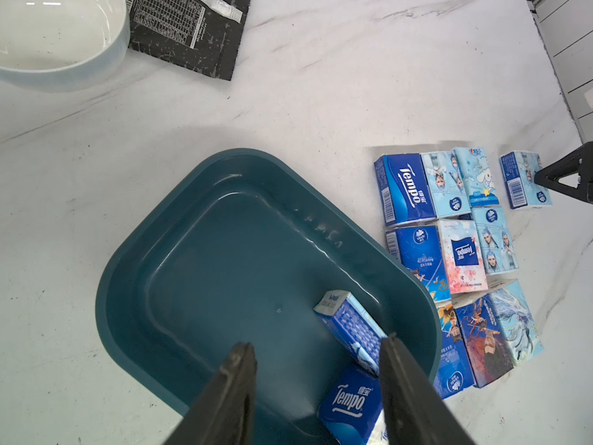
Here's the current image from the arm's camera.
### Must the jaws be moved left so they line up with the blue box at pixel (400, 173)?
no

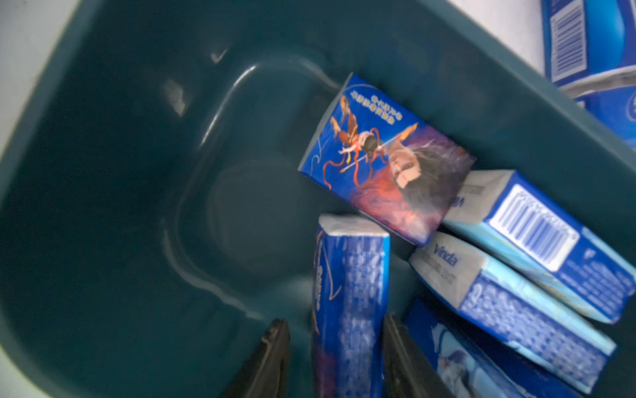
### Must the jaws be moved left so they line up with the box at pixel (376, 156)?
no

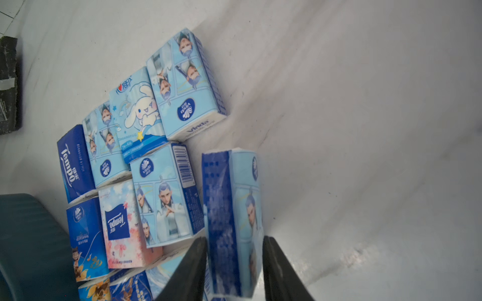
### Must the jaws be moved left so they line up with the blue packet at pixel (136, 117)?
yes

